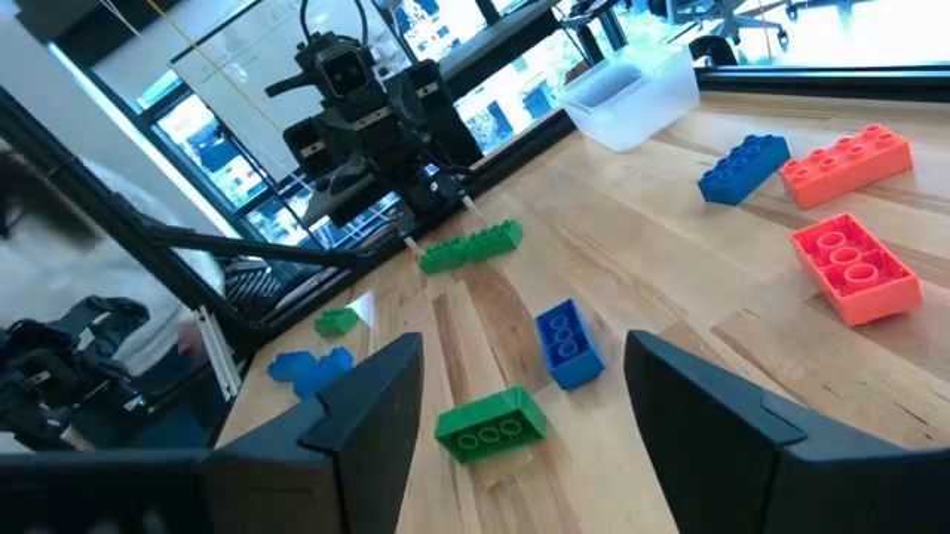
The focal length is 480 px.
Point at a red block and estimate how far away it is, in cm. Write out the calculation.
Position in the image: (869, 284)
Opposite edges: (824, 292), (885, 247)
Size in the image = √((885 − 824)² + (292 − 247)²) = 76 px
Real size ≈ 3.9 cm
Distance = focal length × real size / size in the image = 480 × 3.9 / 76 = 24.6 cm
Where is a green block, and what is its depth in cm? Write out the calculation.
Position in the image: (499, 423)
Opposite edges: (441, 444), (539, 408)
Size in the image = √((539 − 441)² + (444 − 408)²) = 104 px
Real size ≈ 6.8 cm
Distance = focal length × real size / size in the image = 480 × 6.8 / 104 = 31.4 cm
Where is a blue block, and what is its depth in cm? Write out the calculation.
Position in the image: (757, 157)
Opposite edges: (709, 201), (781, 136)
Size in the image = √((781 − 709)² + (201 − 136)²) = 97 px
Real size ≈ 7.3 cm
Distance = focal length × real size / size in the image = 480 × 7.3 / 97 = 36.1 cm
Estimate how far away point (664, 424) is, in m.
0.087
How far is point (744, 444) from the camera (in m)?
0.065
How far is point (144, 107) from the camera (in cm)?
301.0
